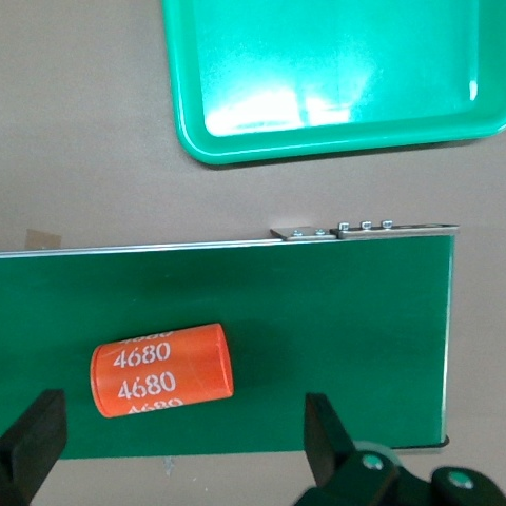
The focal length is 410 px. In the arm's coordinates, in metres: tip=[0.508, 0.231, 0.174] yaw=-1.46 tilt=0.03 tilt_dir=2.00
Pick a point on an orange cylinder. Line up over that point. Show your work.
Orange cylinder: pixel (167, 369)
Spot straight below the gripper: (200, 339)
Gap right in the image ≈ -0.019 m
Gap up in the image ≈ -0.016 m
Image right, in the arm's axes = (cos(yaw), sin(yaw)) = (cos(-1.46), sin(-1.46)) = (0.111, -0.994)
Image up, in the arm's axes = (-sin(yaw), cos(yaw)) = (0.994, 0.111)
Move = gap right × image right + gap up × image up = -0.019 × (0.111, -0.994) + (-0.016) × (0.994, 0.111) = (-0.018, 0.017) m
New position = tip + move = (0.508, 0.231) + (-0.018, 0.017) = (0.490, 0.248) m
Distance to move = √((-0.018)² + 0.017²) = 0.025 m
Lined up before moving (within 0.02 m)? 0.025 ≥ 0.02, so no
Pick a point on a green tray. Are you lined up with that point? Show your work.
Green tray: pixel (274, 79)
Spot straight below the gripper: (200, 339)
Gap right in the image ≈ 0.054 m
Gap up in the image ≈ 0.173 m
Image right, in the arm's axes = (cos(yaw), sin(yaw)) = (cos(-1.46), sin(-1.46)) = (0.111, -0.994)
Image up, in the arm's axes = (-sin(yaw), cos(yaw)) = (0.994, 0.111)
Move = gap right × image right + gap up × image up = 0.054 × (0.111, -0.994) + 0.173 × (0.994, 0.111) = (0.178, -0.034) m
New position = tip + move = (0.508, 0.231) + (0.178, -0.034) = (0.686, 0.197) m
Distance to move = √(0.178² + (-0.034)²) = 0.181 m
Lined up (within 0.02 m)? 0.181 ≥ 0.02, so no
